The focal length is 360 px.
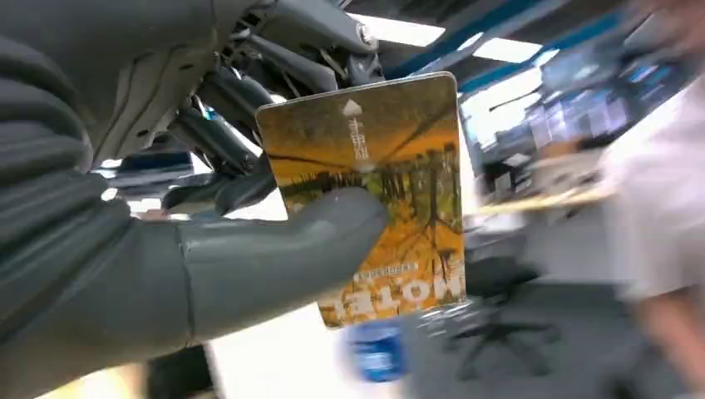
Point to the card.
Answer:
[375,195]

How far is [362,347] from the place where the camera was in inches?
14.83
